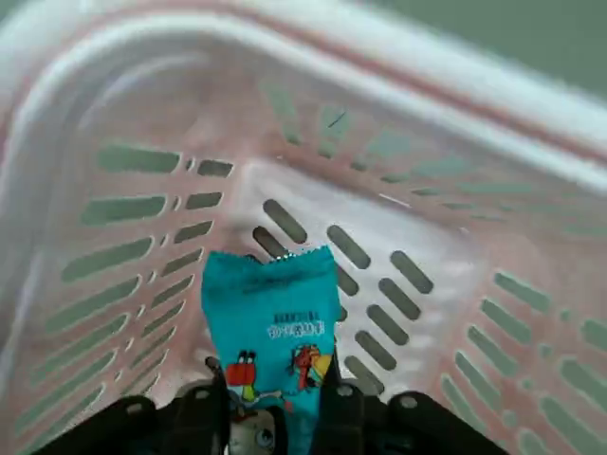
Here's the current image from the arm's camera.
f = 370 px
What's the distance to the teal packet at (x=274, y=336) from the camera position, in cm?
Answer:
11.8 centimeters.
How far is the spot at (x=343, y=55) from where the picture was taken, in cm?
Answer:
6.5 centimeters.
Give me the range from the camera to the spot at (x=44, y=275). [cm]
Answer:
9.1 centimeters.
